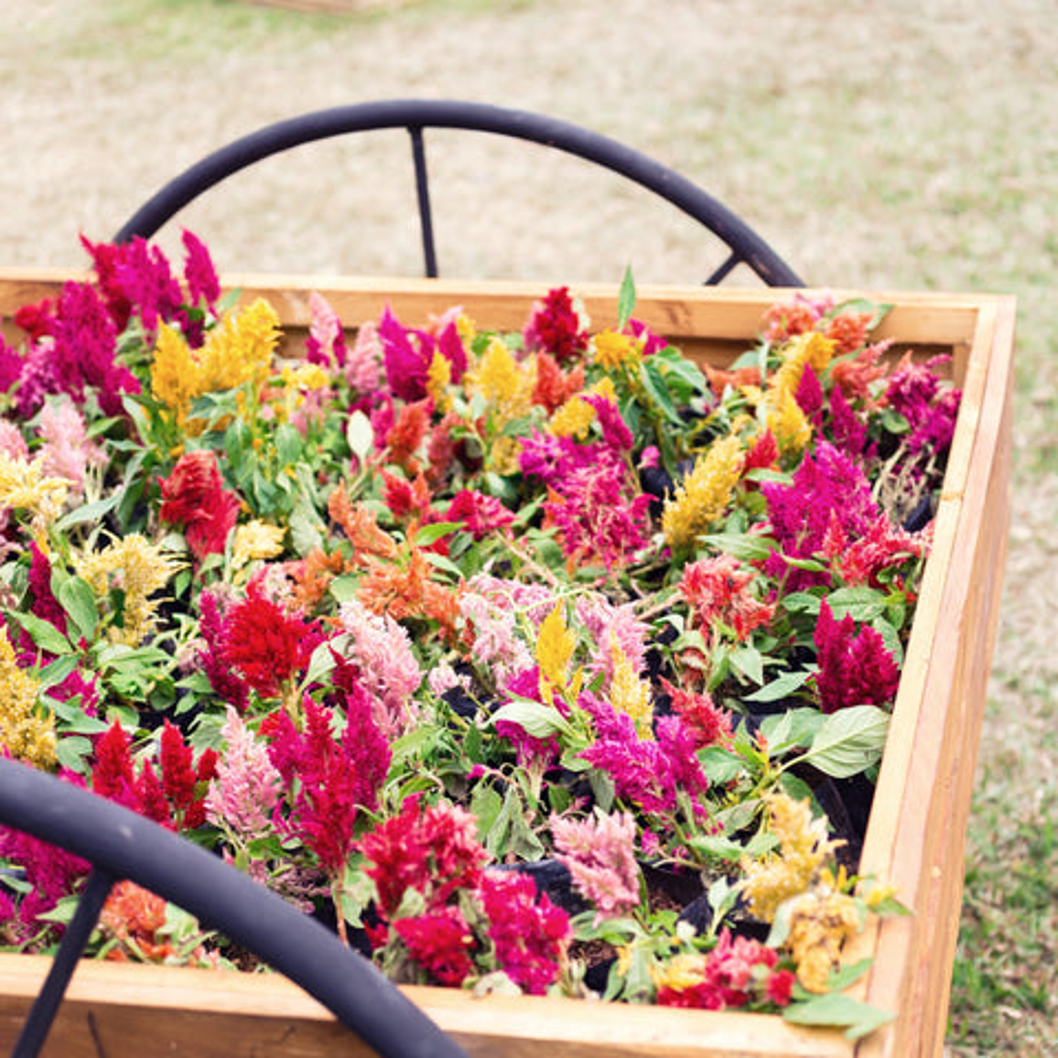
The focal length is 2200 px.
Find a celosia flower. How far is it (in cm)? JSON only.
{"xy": [382, 664], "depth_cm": 140.2}
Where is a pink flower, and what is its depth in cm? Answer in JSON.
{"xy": [243, 781], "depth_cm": 131.8}
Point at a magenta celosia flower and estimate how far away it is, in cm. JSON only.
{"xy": [320, 783], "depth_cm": 129.5}
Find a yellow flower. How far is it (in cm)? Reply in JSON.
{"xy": [790, 858], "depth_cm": 119.5}
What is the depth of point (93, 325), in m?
1.788
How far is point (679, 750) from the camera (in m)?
1.332
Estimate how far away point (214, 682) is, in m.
1.490
